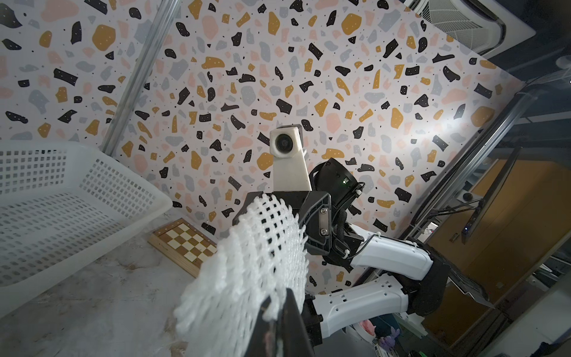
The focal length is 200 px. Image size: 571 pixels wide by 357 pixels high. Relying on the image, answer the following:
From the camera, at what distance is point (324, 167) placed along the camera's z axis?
32.1 centimetres

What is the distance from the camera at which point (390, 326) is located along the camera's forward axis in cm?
78.5

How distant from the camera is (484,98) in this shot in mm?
619

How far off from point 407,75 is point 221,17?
2.039 ft

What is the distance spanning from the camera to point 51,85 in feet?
1.600

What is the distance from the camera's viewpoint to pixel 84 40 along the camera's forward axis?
507 mm

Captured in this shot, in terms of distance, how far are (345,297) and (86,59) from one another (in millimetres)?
843

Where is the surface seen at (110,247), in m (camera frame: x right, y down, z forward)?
(-0.340, 0.114, 0.396)

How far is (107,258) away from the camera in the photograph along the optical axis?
1.323 feet

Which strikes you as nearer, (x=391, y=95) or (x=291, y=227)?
(x=291, y=227)

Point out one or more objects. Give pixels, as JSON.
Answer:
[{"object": "mesh", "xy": [247, 271]}]

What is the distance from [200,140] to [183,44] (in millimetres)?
288

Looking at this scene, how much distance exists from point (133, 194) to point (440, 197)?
87.1 centimetres

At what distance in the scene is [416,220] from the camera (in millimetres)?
641

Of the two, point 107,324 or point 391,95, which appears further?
point 391,95

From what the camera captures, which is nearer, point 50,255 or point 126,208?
point 50,255

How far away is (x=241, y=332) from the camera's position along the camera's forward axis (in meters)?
0.071

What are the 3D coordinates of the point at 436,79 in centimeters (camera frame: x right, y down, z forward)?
(48.8, -31.5, 63.4)
